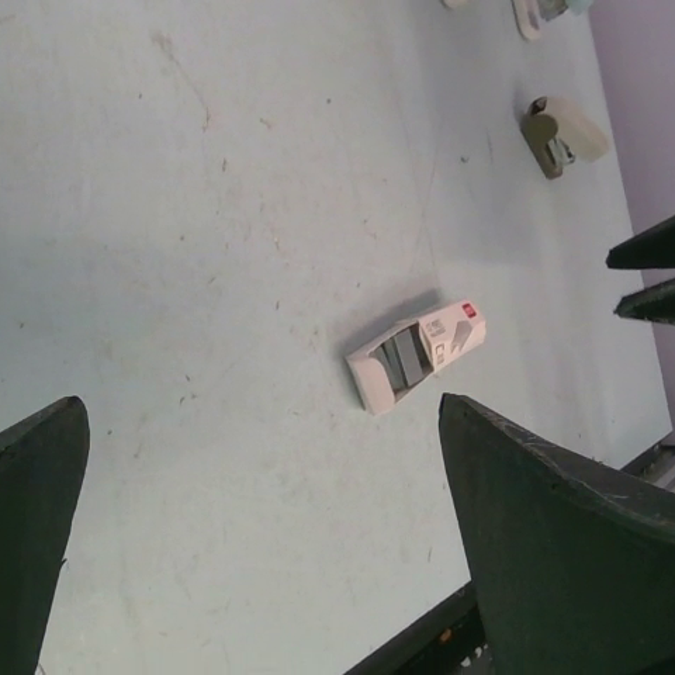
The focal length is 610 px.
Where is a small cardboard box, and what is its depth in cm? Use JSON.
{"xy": [425, 341], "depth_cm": 30.3}
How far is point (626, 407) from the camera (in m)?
0.555
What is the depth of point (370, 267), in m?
0.312
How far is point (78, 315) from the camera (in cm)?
19.7
